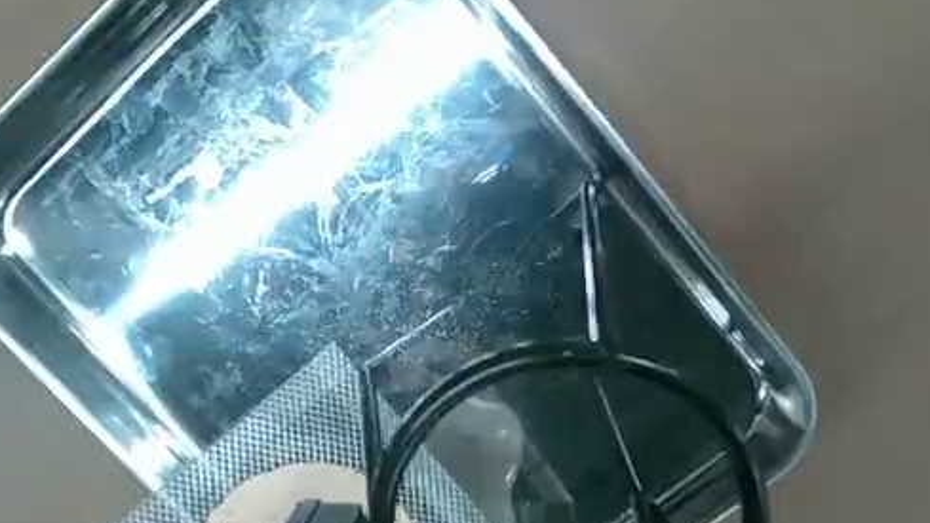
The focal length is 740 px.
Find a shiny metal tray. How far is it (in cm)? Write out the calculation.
Location: (307, 141)
Edge pixels: (138, 474), (588, 103)
Apparent size = √((588 − 138)² + (474 − 103)²) = 583 px
Real size ≈ 20.6 cm
Distance = focal length × real size ÷ apparent size = 740 × 20.6 ÷ 583 = 26.1 cm
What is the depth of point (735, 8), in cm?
24.4
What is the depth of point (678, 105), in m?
0.25
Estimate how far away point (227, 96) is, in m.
0.25
